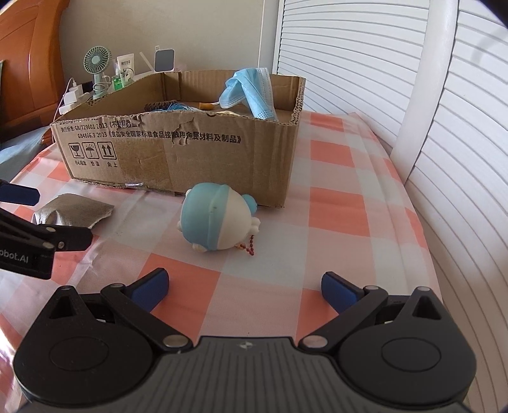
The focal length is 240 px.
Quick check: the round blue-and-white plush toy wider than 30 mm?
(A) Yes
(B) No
(A) Yes
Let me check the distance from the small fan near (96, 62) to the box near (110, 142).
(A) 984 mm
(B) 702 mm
(B) 702 mm
